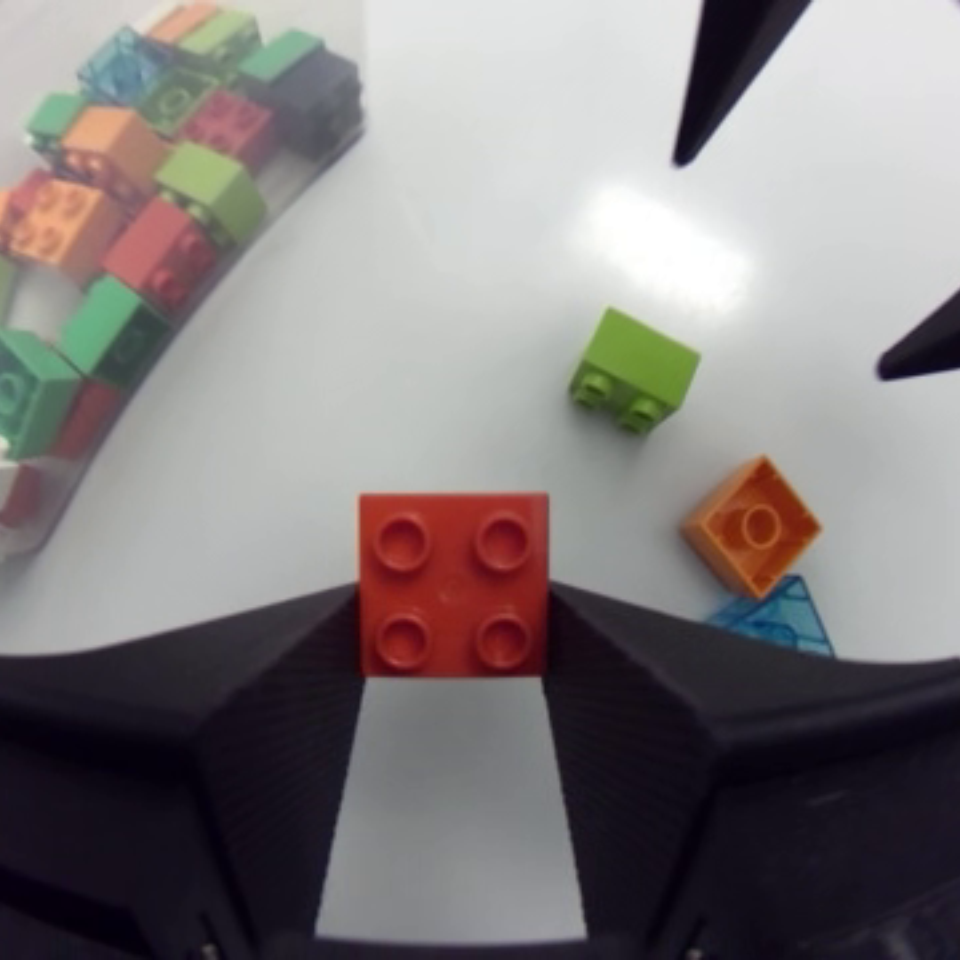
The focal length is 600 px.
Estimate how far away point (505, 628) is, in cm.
9.3
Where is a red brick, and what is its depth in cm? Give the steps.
Position in the image: (454, 582)
Endpoints: (358, 584), (548, 584)
Size in pixels = 548 - 358 = 190 px
Actual size ~ 3.1 cm
Depth = focal length * actual size / size in pixels = 600 * 3.1 / 190 = 9.8 cm
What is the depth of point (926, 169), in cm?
21.2
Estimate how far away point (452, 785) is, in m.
0.172
